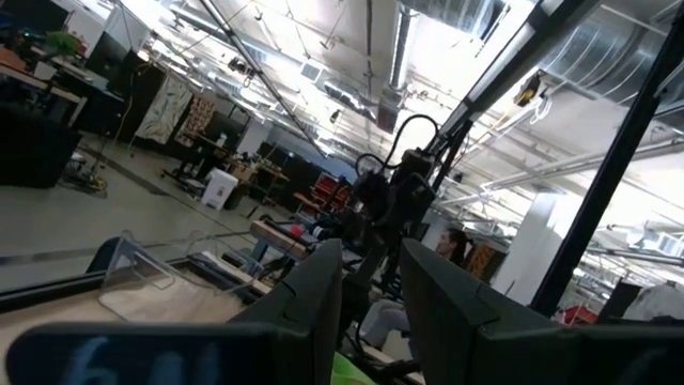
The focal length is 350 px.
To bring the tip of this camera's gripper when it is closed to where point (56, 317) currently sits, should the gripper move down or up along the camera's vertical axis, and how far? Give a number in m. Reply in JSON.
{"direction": "down", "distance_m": 0.136}

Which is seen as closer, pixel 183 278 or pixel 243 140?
pixel 183 278

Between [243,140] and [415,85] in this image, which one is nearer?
[415,85]

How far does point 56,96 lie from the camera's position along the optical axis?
3.294 m

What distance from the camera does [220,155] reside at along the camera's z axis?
530.9 centimetres

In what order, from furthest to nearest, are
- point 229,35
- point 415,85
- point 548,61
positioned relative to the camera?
point 229,35
point 415,85
point 548,61

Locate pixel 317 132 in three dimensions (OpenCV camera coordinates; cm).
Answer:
(-41.1, -98.9, 541.9)

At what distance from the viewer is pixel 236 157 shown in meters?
5.339

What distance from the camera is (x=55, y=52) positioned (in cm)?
317.2

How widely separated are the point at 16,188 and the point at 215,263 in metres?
2.955

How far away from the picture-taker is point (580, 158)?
3.613 meters

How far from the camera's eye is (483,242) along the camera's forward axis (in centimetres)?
507.0

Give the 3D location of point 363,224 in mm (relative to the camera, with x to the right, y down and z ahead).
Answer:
(34, 50, 605)

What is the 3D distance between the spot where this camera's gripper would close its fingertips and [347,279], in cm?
63.2

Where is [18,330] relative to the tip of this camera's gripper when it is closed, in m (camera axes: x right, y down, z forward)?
(-0.377, 0.134, 0.277)

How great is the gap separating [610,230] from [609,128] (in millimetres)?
1693

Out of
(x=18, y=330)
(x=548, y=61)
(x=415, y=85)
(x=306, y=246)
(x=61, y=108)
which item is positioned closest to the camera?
(x=18, y=330)

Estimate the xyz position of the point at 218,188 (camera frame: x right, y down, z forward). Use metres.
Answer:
(-1.806, -0.096, 4.970)

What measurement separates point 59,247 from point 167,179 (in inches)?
120.63

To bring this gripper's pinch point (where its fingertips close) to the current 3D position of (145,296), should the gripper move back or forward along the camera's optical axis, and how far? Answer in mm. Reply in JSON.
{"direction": "forward", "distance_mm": 386}

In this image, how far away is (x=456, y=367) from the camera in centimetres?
6.7

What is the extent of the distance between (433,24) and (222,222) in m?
3.410

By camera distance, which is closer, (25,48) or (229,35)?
(25,48)

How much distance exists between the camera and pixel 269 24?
178.15 inches

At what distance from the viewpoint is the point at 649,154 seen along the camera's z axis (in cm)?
286.8

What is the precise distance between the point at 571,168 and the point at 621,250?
3.981ft

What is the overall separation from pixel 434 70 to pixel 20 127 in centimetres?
367.9
